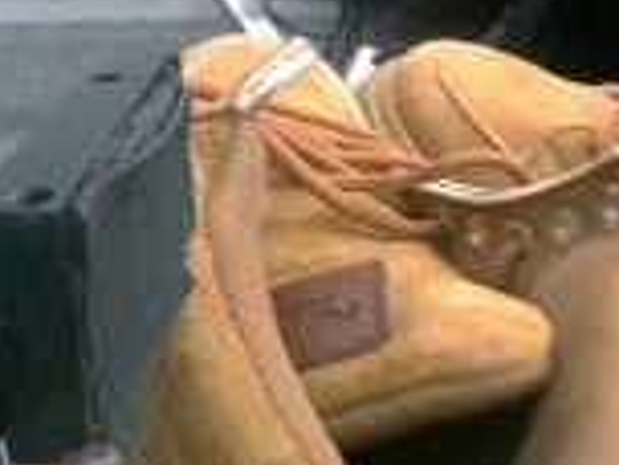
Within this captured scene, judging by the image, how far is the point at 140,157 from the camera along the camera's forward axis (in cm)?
8.8

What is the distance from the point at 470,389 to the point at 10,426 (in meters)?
0.09

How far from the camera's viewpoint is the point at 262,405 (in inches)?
4.26

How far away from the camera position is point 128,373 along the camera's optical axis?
8.9 cm

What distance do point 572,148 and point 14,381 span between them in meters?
0.27

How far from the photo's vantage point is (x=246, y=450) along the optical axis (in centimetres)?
10.7

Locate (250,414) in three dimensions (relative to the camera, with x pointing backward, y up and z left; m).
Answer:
(-0.105, -0.020, 0.006)

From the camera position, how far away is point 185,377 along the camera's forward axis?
0.10m

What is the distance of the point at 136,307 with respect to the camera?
0.295 ft

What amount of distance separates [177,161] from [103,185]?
20mm

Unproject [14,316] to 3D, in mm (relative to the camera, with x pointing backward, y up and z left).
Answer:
(-79, -7, 25)

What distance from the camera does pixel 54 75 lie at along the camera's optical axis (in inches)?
62.56

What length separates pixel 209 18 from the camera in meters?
1.89

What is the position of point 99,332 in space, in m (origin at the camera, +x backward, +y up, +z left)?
(-0.081, -0.009, 0.018)

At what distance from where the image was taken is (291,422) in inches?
4.35

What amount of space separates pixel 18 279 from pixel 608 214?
0.12m

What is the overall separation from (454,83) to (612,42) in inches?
53.82
